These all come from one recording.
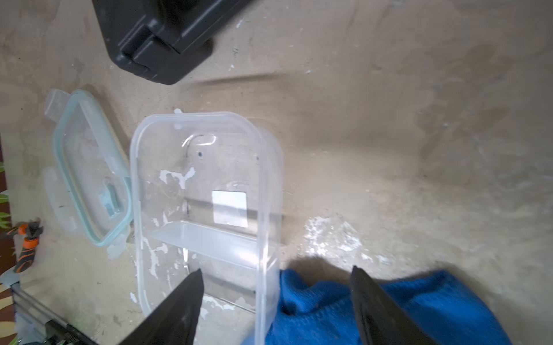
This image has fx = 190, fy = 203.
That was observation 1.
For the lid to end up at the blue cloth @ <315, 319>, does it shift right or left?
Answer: right
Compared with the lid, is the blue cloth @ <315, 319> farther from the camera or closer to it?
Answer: closer
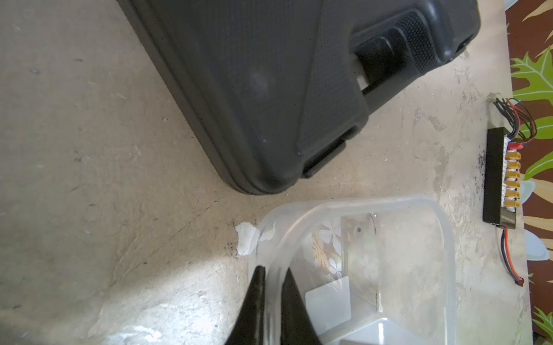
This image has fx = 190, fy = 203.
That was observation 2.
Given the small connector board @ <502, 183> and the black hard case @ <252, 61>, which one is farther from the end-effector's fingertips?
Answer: small connector board
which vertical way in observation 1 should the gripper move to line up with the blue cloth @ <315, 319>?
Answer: down
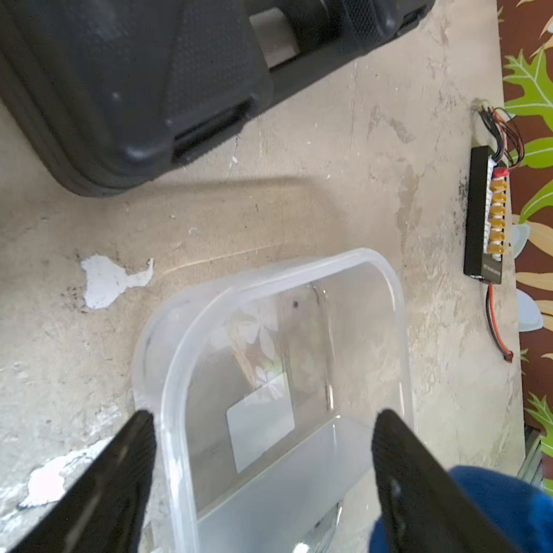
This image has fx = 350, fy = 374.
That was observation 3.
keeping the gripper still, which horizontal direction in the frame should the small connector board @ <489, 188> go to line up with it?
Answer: left
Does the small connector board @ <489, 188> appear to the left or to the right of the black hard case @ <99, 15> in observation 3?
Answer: right
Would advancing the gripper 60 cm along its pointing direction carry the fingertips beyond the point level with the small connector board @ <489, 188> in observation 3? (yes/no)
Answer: Yes.
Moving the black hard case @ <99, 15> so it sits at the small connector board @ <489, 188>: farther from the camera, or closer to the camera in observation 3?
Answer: farther
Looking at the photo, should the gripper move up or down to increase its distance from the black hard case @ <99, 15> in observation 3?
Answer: down
